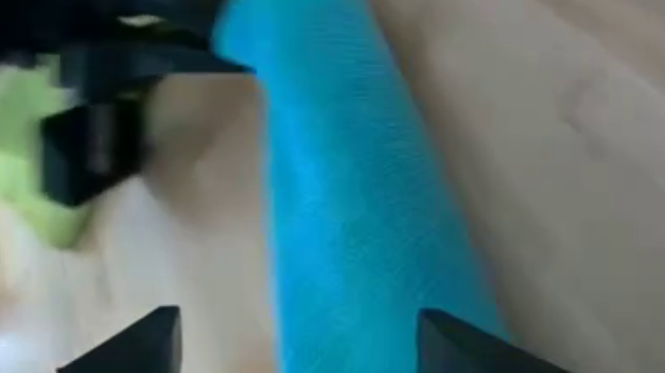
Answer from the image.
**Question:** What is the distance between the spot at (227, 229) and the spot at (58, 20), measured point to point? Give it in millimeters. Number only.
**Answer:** 107

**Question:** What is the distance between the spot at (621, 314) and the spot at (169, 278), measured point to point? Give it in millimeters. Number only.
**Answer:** 184

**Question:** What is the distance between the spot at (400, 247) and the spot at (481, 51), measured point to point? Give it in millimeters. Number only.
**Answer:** 69

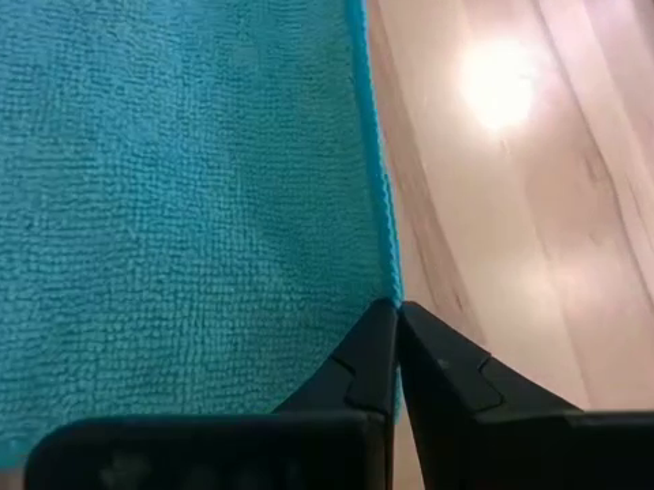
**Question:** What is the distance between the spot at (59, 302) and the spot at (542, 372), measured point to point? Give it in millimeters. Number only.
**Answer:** 142

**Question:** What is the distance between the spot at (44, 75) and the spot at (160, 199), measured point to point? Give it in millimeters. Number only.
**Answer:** 39

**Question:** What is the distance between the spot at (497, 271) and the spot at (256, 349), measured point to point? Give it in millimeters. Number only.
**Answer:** 88

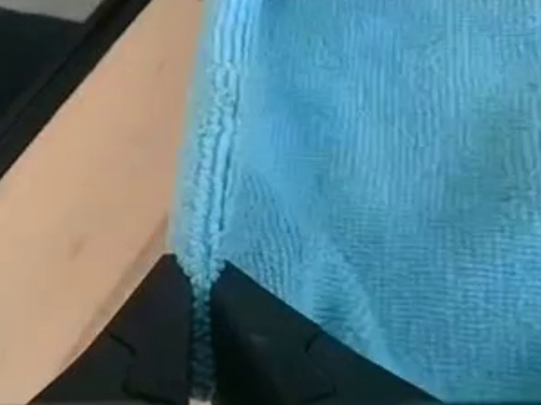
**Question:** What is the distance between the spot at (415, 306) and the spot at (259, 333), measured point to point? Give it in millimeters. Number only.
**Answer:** 84

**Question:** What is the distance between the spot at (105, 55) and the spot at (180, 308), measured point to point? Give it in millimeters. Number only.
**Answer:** 159

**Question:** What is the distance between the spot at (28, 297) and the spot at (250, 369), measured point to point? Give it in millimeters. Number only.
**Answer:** 123

